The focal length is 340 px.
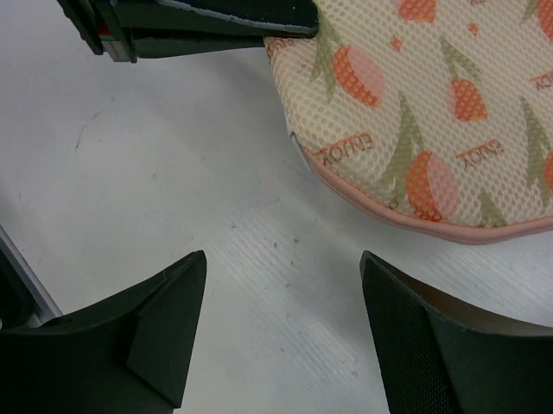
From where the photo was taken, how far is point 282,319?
0.768ft

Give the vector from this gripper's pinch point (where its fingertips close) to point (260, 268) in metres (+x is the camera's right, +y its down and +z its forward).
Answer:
(-0.015, 0.023, 0.095)

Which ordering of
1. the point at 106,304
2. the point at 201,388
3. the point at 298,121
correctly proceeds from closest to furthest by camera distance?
the point at 106,304, the point at 298,121, the point at 201,388

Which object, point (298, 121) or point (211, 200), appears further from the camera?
point (211, 200)

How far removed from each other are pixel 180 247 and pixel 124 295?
0.175 m

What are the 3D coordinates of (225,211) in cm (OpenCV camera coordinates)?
(-4.4, -0.1, 26.0)

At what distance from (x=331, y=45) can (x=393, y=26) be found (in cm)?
3.2

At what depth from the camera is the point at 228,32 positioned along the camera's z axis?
0.138m

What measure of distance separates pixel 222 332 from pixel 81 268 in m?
0.145

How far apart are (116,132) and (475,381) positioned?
324 millimetres

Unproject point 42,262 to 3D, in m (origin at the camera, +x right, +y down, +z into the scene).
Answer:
(-0.220, 0.046, 0.308)

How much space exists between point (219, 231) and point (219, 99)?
0.109m

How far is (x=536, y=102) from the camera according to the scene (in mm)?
158

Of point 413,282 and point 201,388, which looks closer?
point 413,282

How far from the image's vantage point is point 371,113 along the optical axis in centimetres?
13.8

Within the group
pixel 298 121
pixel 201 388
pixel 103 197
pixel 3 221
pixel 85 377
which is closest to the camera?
pixel 85 377

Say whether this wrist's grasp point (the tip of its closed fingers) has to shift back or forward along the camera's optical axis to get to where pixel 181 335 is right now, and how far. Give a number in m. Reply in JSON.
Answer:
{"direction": "back", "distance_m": 0.032}

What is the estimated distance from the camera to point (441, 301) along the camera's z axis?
89mm

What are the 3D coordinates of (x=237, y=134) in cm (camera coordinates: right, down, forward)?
(-3.6, -6.2, 26.7)

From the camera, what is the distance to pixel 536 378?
0.051 m

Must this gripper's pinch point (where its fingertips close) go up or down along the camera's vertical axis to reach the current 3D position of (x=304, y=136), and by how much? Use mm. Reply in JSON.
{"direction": "up", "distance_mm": 48}

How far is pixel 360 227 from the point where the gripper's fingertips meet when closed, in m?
0.095

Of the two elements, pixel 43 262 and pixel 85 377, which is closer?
pixel 85 377

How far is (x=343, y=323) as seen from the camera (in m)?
0.222

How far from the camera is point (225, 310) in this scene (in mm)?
247

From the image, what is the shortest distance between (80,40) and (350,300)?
1.173 feet

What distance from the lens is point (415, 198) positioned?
0.458 ft
